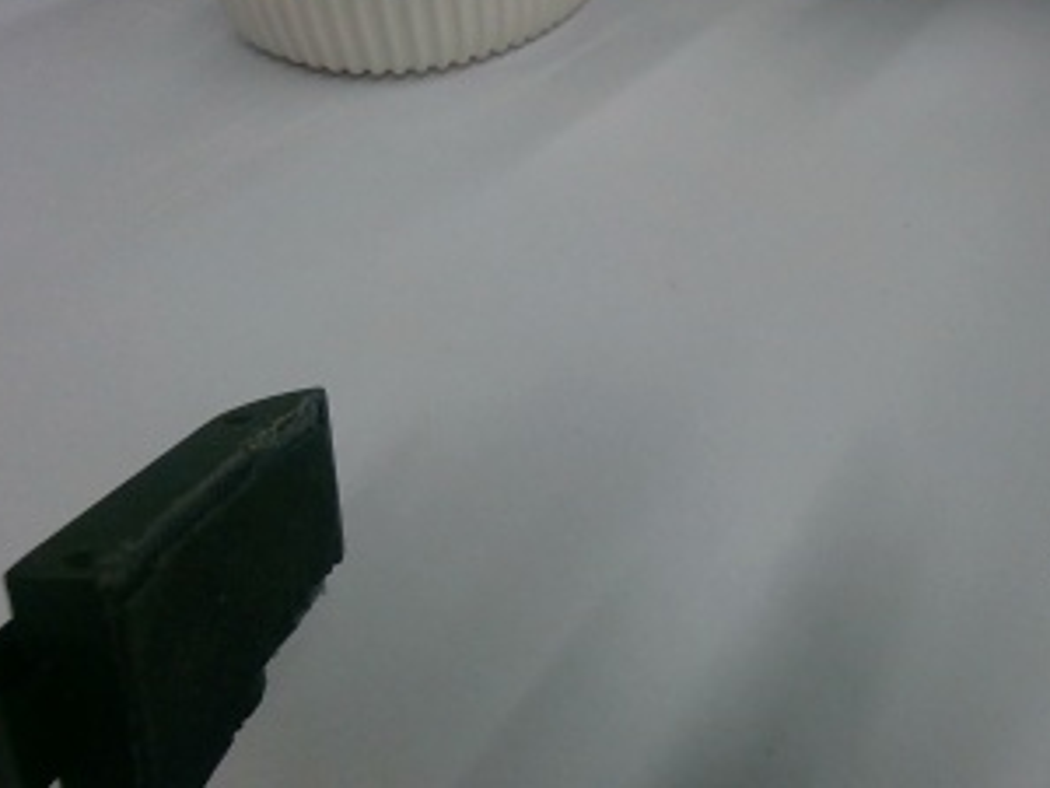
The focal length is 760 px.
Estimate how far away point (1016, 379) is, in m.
0.178
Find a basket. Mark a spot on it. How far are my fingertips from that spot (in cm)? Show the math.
Where the fingertips would meet: pixel (702, 411), depth ≈ 11.2 cm
Basket: pixel (351, 8), depth ≈ 22.9 cm
Forward = object depth − fingertip depth = 22.9 − 11.2 = 11.7 cm
Right of the fingertips ≈ -9.5 cm
Down from the fingertips ≈ -11.6 cm
Straight-line distance = √(forward² + right² + down²) = √(11.7² + (-9.5)² + (-11.6)²) = 19.0 cm
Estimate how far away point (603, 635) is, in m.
0.136
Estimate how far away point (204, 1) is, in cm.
28.2
